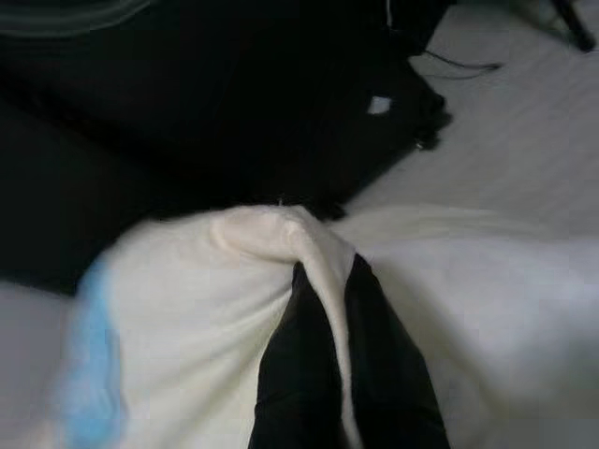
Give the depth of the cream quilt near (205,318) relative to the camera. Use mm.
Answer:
115 mm
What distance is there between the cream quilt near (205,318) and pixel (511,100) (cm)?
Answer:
87 cm
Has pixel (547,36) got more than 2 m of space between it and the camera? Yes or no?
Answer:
no
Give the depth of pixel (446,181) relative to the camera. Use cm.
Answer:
83 cm
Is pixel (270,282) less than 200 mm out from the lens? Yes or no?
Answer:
yes
